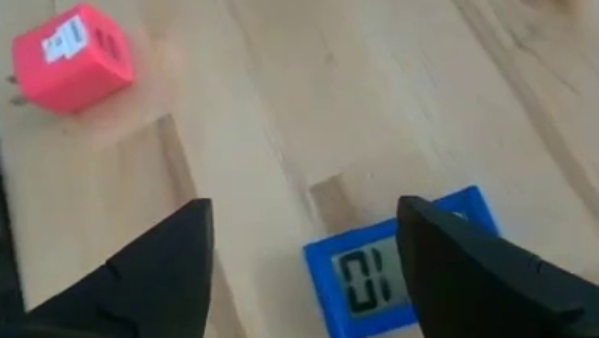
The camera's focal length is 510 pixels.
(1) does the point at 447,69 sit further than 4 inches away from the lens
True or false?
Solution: True
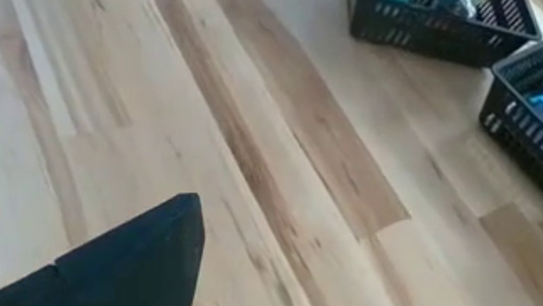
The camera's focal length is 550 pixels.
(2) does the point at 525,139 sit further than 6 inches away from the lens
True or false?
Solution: True
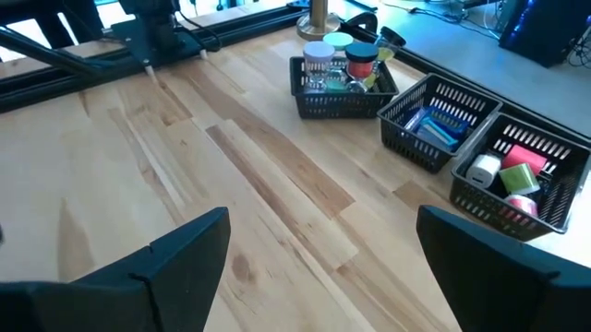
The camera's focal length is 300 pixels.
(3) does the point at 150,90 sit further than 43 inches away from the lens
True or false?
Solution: False
